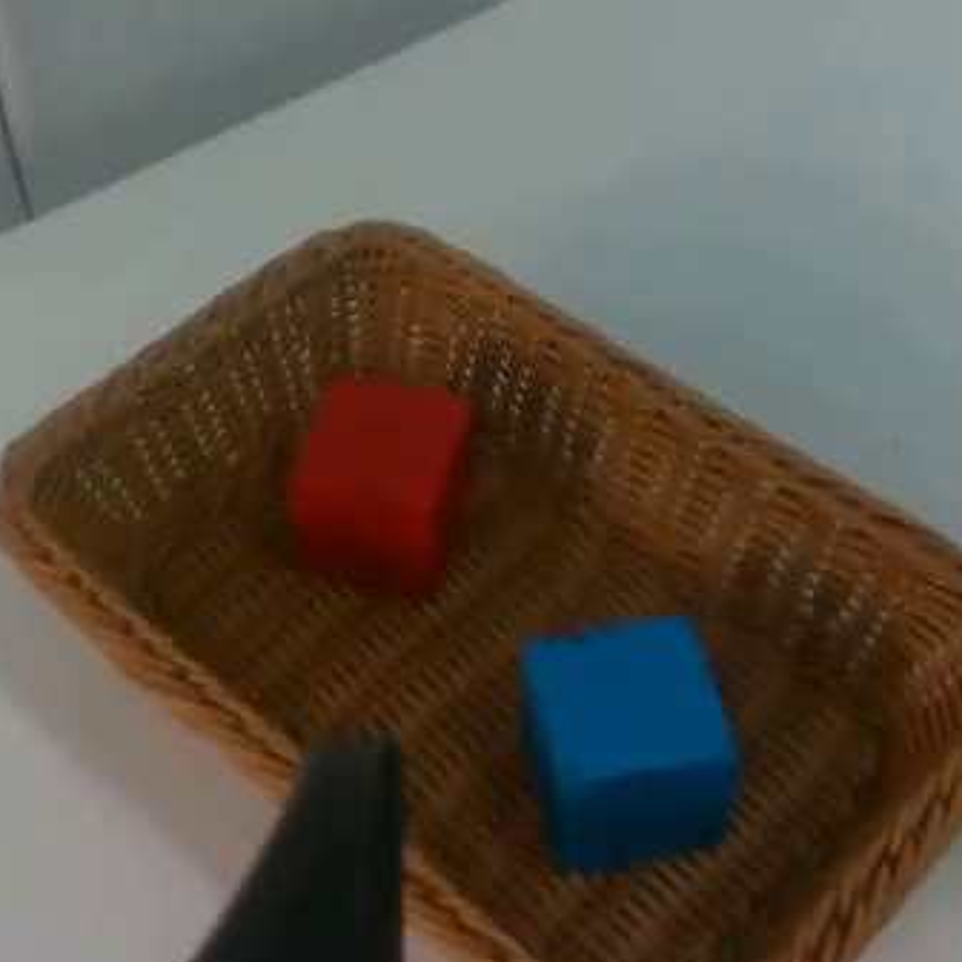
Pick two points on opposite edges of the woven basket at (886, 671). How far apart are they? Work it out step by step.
Physical span ~ 29.0 cm
Opposite edges: (187, 323), (892, 909)
Span in pixels = sqrt((892 - 187)**2 + (909 - 323)**2) = 917 px
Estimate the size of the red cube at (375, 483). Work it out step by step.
Physical span ~ 6.7 cm
Opposite edges: (354, 581), (398, 385)
Span in pixels = sqrt((398 - 354)**2 + (581 - 385)**2) = 201 px
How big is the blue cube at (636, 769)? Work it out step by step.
Physical span ~ 6.8 cm
Opposite edges: (605, 627), (655, 857)
Span in pixels = sqrt((655 - 605)**2 + (857 - 627)**2) = 235 px
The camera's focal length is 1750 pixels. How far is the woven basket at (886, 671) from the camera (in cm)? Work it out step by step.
Distance from the camera = focal length * physical span / span in pixels = 1750 * 29.0 / 917 = 55.3 cm
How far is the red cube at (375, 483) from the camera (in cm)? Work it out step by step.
Distance from the camera = focal length * physical span / span in pixels = 1750 * 6.7 / 201 = 58.3 cm
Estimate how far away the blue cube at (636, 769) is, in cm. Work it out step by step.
Distance from the camera = focal length * physical span / span in pixels = 1750 * 6.8 / 235 = 50.6 cm
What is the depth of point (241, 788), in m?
0.55
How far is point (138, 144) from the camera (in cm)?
80.3
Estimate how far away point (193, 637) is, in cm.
57.9
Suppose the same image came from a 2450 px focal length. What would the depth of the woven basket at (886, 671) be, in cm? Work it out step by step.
Distance from the camera = focal length * physical span / span in pixels = 2450 * 29.0 / 917 = 77.5 cm
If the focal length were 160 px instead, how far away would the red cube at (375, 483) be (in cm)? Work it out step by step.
Distance from the camera = focal length * physical span / span in pixels = 160 * 6.7 / 201 = 5.3 cm
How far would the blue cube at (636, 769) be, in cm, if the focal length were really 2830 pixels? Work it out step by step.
Distance from the camera = focal length * physical span / span in pixels = 2830 * 6.8 / 235 = 81.9 cm
